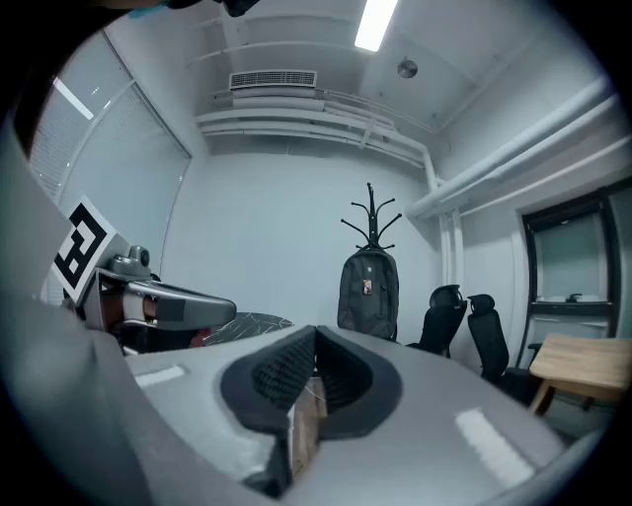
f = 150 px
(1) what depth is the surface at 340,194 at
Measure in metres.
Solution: 1.697 m.
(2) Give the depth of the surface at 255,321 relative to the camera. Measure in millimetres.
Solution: 1174 mm.
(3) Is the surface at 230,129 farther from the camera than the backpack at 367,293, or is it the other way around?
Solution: The surface at 230,129.
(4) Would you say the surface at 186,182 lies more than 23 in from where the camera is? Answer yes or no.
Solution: Yes.
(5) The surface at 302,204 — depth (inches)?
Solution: 63.5 in.
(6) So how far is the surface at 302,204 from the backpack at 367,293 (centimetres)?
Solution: 122.9 cm.
